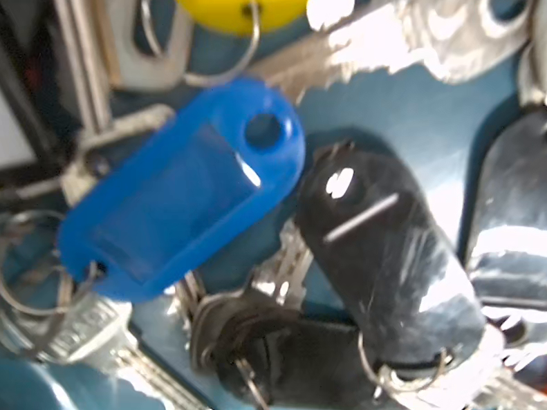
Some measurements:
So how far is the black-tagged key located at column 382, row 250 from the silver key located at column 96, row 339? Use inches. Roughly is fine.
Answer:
2 in.
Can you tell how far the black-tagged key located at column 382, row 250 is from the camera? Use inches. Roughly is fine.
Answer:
3 in.
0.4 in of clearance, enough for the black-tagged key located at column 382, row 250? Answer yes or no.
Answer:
No.
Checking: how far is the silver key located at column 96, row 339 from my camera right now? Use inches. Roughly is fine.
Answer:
4 in.
